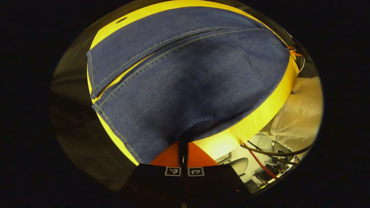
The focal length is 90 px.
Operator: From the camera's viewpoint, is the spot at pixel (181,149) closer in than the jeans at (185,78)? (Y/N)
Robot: Y.
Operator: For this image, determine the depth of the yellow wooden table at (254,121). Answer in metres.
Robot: Roughly 0.162 m.
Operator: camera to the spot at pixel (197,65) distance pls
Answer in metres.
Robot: Roughly 0.144 m.
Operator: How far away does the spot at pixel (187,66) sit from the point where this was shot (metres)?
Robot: Roughly 0.143 m.
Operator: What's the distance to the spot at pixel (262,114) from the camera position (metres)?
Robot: Roughly 0.161 m.
